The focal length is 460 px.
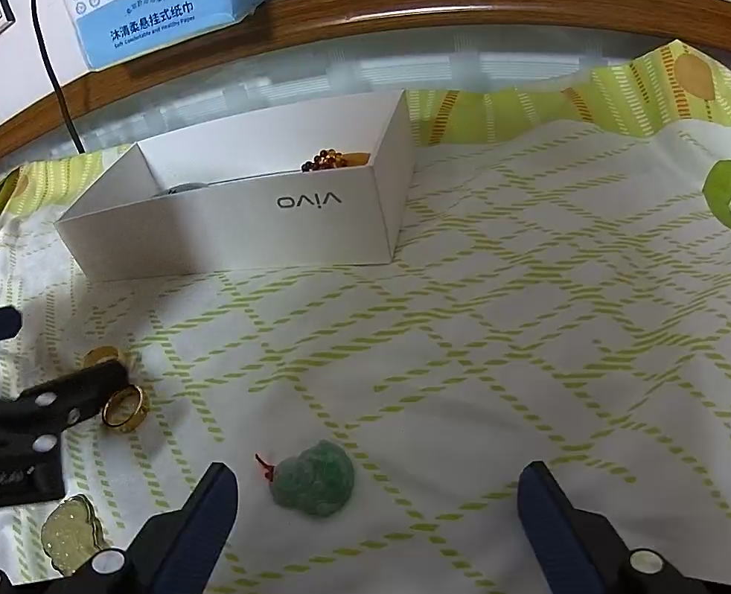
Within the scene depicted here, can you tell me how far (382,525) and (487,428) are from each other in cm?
4.2

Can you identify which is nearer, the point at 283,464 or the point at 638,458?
the point at 638,458

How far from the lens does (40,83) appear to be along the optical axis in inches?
15.21

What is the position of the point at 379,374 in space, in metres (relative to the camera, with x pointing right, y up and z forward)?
(0.005, -0.026, 0.150)

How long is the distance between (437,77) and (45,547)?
14.54 inches

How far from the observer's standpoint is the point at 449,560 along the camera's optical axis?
10.1cm

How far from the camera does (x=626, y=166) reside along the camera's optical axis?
8.47 inches

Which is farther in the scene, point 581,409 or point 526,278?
point 526,278

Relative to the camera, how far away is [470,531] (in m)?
0.106

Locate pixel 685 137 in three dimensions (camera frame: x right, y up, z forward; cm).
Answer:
(18.0, 9.8, 20.4)

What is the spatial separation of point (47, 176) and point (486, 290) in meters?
0.451

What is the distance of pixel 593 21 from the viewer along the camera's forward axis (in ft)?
0.769

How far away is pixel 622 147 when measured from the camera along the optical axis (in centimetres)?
22.6

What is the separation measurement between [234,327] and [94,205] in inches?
5.70

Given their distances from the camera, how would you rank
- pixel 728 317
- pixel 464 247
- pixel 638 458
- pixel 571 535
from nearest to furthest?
pixel 571 535 → pixel 638 458 → pixel 728 317 → pixel 464 247

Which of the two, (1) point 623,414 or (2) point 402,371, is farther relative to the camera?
(2) point 402,371

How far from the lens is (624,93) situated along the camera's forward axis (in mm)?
243

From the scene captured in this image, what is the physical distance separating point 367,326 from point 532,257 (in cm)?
7.3

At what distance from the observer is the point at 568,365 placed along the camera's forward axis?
0.446 ft

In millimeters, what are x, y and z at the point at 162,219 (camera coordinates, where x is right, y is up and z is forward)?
(-94, 38, 196)

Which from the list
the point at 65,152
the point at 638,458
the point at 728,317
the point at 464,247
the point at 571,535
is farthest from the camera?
the point at 65,152

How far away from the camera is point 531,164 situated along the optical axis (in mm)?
223

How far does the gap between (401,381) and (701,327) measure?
11.0 centimetres
